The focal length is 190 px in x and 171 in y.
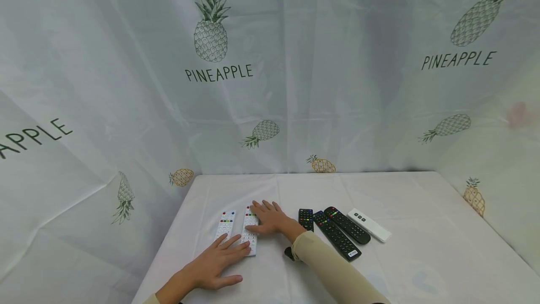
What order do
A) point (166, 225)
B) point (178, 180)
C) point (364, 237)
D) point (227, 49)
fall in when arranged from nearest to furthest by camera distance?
point (227, 49), point (364, 237), point (166, 225), point (178, 180)

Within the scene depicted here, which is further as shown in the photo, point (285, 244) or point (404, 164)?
point (404, 164)

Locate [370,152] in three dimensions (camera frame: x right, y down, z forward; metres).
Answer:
(0.371, 0.001, 0.710)

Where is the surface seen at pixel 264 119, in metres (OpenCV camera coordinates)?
(-0.016, -0.118, 0.636)

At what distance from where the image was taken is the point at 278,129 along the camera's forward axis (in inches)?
26.04

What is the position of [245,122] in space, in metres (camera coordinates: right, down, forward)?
(-0.081, -0.106, 0.636)

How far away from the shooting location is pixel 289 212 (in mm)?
647

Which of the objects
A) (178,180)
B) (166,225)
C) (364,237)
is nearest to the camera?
(364,237)

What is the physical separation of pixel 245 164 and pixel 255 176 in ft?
0.282

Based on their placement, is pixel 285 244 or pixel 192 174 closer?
pixel 285 244

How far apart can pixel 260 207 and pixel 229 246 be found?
16.9 centimetres

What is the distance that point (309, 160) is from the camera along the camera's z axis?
0.758 metres

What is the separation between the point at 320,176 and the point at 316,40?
1.735ft

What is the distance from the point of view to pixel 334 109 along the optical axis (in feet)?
1.916

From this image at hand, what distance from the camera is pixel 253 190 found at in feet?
2.451

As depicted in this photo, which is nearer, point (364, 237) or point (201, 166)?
point (364, 237)

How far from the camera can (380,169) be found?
30.78 inches

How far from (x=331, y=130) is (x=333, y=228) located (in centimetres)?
34.4

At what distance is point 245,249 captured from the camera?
518 millimetres

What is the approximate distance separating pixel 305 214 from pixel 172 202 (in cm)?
50.4

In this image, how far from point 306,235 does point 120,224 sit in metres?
0.468

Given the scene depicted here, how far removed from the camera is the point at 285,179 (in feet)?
2.574

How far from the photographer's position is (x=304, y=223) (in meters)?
0.606
